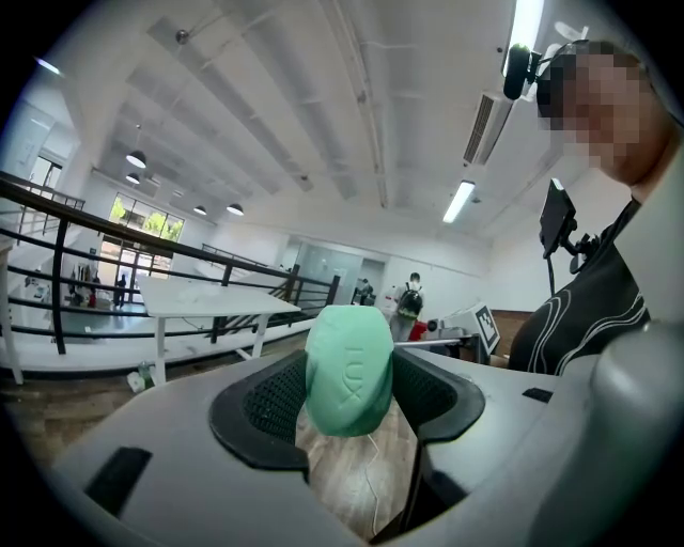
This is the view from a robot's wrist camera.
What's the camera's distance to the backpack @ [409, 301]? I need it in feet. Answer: 8.5 feet
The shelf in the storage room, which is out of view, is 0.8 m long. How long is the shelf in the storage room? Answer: The shelf in the storage room is 0.8 m long.
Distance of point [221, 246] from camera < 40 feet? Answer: yes
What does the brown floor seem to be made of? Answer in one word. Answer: Wood
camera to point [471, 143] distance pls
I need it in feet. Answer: 4.1 feet
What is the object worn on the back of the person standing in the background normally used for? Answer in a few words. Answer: Carrying belongings
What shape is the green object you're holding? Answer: It is a rounded oblong, like an oval bar.
